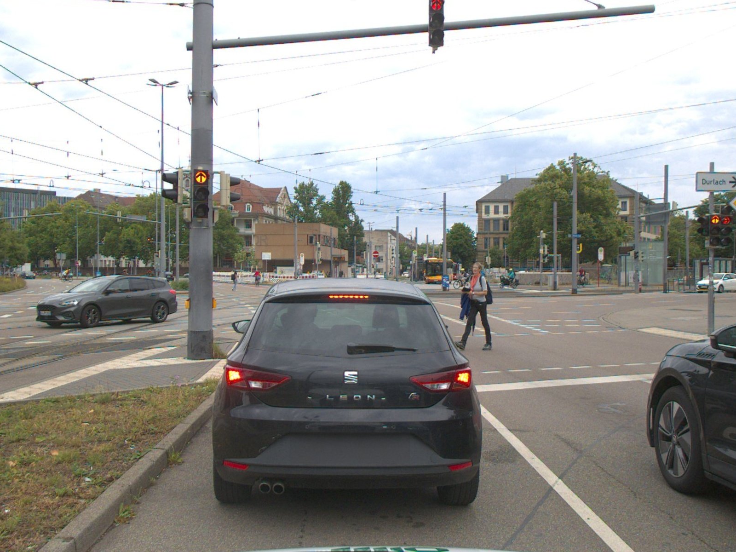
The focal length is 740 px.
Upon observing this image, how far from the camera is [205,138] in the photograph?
12.9m

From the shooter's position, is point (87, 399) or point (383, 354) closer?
point (383, 354)

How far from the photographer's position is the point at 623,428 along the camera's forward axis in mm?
7565

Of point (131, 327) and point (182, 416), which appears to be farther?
point (131, 327)

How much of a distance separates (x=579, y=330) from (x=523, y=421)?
1489 centimetres

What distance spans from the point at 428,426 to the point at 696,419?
221 centimetres

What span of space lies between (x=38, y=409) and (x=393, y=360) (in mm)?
4827

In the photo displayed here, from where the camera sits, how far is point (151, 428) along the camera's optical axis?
21.7 feet

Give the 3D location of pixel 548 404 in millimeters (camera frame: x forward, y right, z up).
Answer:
(8944, 2148, -1462)

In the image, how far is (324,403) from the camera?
4.29 metres

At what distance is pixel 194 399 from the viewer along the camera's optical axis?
26.8ft

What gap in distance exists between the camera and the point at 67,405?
7.68 metres

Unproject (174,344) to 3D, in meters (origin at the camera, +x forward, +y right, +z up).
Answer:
(15.48, -4.07, -1.37)

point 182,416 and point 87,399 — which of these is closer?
point 182,416

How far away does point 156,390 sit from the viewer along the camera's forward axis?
8885mm

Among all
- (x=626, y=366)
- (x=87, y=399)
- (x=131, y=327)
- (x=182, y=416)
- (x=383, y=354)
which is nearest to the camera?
(x=383, y=354)

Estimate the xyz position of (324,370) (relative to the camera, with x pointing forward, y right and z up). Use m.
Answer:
(4.27, -0.25, -0.52)

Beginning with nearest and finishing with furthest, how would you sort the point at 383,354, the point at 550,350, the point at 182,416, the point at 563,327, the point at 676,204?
1. the point at 383,354
2. the point at 182,416
3. the point at 550,350
4. the point at 563,327
5. the point at 676,204

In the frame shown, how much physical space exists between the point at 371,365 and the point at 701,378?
2.44 meters

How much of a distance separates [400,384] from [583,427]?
13.0 ft

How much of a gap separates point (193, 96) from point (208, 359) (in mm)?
4399

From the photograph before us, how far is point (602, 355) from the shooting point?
15.1m

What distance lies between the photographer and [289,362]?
14.3 feet
